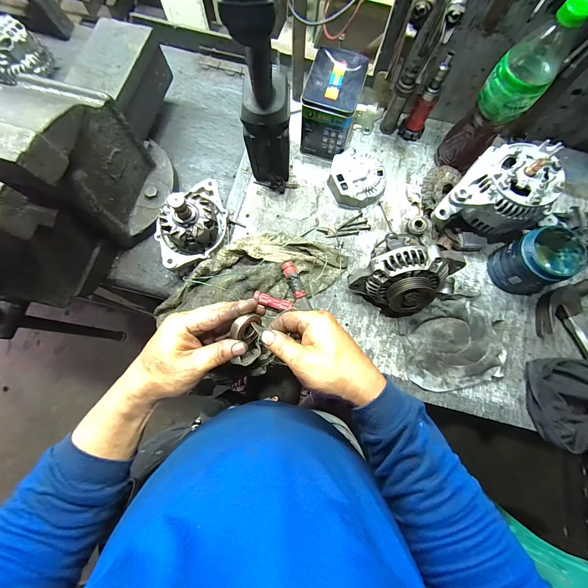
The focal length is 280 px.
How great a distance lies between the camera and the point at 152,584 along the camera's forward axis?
0.559 ft

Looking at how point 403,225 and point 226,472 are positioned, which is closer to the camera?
point 226,472

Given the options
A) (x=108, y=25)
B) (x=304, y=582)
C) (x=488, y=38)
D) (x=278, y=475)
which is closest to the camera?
(x=304, y=582)

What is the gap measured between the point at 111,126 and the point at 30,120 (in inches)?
5.60

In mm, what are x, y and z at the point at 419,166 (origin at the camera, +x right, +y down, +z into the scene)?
(261, -265, 586)

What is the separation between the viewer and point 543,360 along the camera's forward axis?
19.31 inches

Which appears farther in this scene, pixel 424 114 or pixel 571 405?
pixel 424 114

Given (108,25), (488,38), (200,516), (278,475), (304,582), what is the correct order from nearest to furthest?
(304,582) < (200,516) < (278,475) < (488,38) < (108,25)

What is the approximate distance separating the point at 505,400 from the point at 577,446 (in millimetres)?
120

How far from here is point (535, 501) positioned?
1.247 metres

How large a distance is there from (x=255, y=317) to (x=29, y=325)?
401 mm

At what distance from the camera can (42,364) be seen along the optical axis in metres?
1.312

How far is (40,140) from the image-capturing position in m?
0.325

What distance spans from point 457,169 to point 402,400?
0.488m

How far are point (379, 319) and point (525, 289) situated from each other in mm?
252

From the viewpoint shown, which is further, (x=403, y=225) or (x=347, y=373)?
(x=403, y=225)

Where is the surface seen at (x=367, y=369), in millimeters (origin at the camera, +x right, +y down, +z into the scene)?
(74, 76, 284)

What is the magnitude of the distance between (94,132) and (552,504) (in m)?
1.999

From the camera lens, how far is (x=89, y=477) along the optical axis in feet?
0.914

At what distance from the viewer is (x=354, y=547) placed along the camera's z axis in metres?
0.207

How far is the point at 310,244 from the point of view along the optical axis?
0.524 m

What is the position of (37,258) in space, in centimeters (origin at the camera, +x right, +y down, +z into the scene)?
(-37.5, -5.3, 41.4)

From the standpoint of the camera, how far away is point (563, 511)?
1.205 metres
